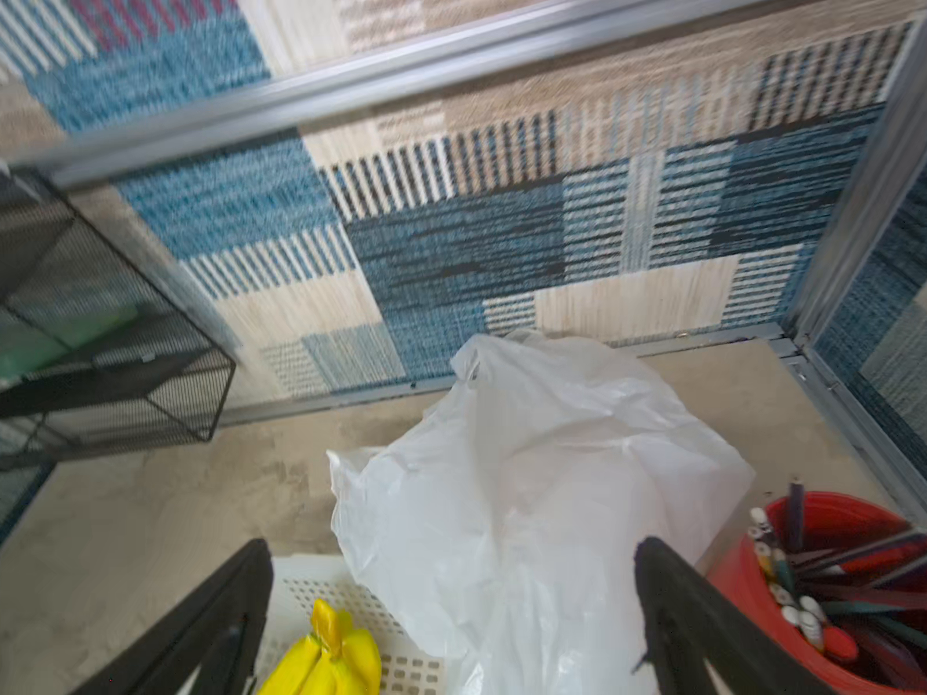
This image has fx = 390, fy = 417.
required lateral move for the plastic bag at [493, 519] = right
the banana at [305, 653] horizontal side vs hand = left
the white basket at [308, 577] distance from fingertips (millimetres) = 334
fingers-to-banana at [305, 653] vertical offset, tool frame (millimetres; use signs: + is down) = 282
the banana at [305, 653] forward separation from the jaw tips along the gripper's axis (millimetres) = 126
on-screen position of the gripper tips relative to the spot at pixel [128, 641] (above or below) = above
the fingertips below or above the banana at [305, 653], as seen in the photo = above
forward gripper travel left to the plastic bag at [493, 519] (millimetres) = 140
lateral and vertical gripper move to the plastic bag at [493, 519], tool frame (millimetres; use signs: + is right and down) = (27, 146)
